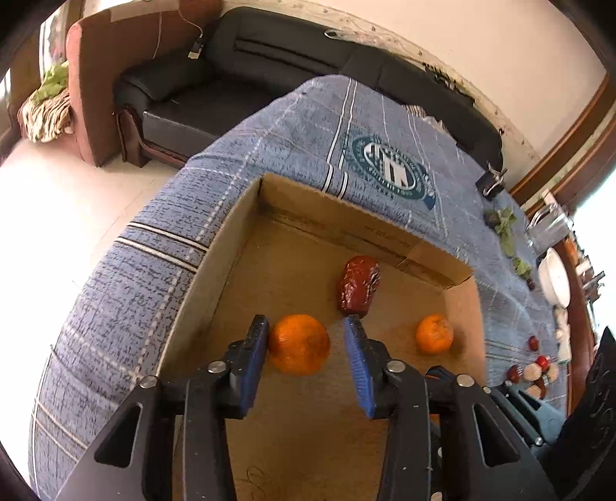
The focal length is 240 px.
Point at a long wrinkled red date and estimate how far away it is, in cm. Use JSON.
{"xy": [358, 286], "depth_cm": 14.5}
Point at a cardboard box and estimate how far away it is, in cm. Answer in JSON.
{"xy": [279, 253], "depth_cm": 16.0}
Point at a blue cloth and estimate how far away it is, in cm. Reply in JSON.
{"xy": [334, 136], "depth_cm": 26.8}
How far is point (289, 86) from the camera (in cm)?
95.0
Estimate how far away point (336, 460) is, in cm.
10.4
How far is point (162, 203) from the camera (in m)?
0.147
